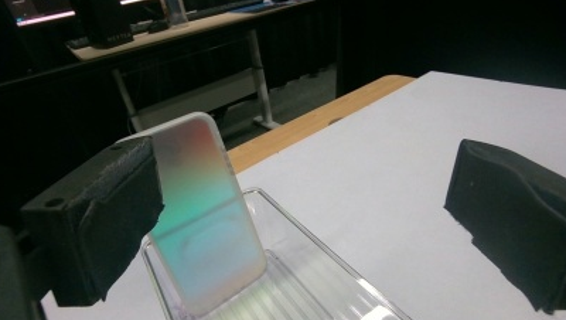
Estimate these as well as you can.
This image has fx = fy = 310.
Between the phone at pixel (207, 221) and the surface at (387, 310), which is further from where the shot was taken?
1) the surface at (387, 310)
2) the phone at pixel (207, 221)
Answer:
2
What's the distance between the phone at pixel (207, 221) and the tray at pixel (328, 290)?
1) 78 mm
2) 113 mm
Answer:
2
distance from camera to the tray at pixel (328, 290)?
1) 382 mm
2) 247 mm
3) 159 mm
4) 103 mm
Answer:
2
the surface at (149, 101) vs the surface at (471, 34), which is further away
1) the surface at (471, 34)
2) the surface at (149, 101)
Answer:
2
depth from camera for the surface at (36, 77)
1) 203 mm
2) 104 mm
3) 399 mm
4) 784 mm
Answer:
4
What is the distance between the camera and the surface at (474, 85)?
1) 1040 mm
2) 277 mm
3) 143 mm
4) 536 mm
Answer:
4
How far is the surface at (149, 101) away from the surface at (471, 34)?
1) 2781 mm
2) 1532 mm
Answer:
2
